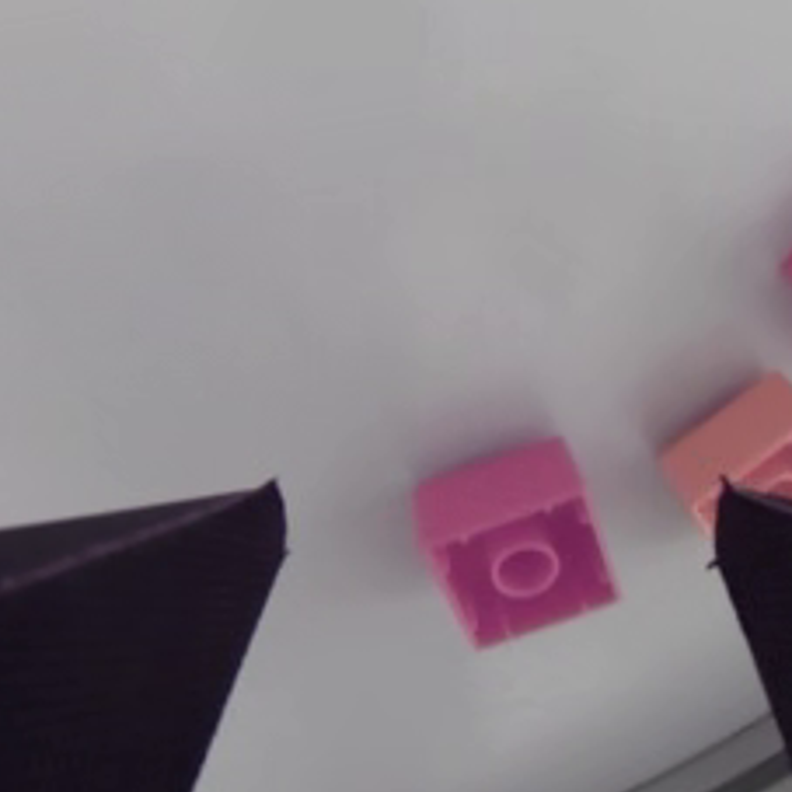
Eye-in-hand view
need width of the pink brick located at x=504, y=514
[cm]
3 cm, roughly.
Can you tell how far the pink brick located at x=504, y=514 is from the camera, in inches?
Somewhere near 5 in.
